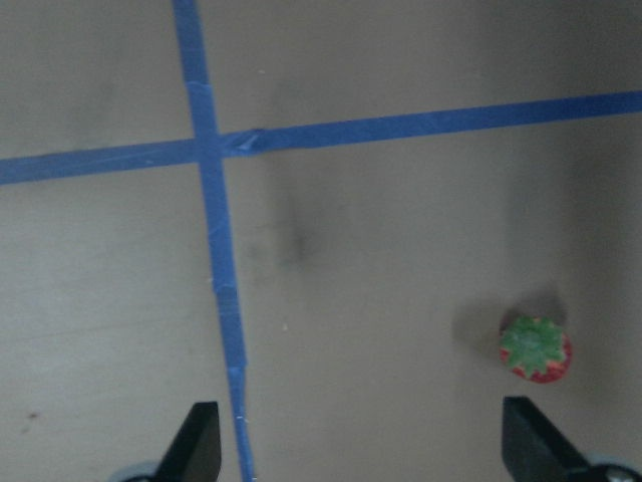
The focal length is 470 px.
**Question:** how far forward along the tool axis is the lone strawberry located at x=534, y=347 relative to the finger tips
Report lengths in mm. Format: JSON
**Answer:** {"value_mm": 54}

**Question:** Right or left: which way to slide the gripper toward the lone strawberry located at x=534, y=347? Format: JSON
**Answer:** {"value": "right"}

